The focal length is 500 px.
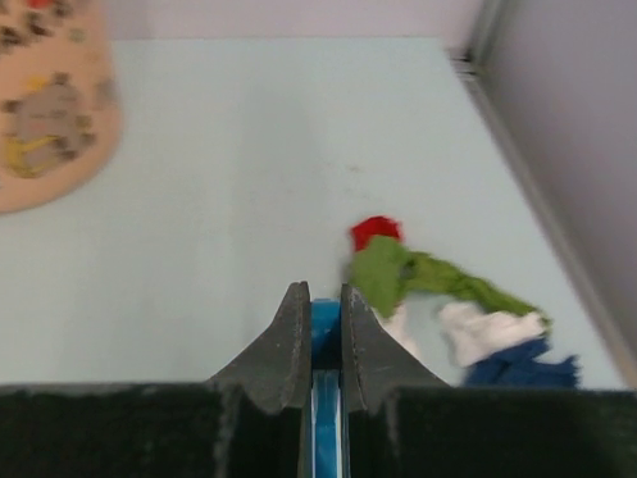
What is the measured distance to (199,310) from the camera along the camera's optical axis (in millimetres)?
399

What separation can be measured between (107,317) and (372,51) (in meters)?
0.453

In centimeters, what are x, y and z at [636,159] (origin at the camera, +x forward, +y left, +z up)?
(45.6, -29.7, 7.4)

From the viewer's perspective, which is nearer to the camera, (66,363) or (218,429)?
(218,429)

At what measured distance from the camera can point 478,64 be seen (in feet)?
2.258

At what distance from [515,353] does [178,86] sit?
0.437 metres

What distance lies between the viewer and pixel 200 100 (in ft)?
1.793

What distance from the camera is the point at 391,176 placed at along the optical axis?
0.509 meters

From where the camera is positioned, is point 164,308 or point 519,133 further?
point 519,133

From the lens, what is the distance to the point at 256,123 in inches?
21.05

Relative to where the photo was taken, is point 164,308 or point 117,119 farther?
point 117,119

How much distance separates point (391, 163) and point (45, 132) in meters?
0.314

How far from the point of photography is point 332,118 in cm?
55.2

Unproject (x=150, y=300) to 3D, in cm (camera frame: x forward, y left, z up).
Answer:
(40.0, 13.3, -4.9)

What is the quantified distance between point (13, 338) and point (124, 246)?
0.106m

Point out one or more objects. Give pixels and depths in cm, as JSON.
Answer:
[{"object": "paper scraps", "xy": [430, 274], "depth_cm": 41.4}, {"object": "metal frame strip", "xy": [532, 197], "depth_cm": 54.0}]

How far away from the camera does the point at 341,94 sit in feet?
1.898

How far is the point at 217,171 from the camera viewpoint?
1.601 ft
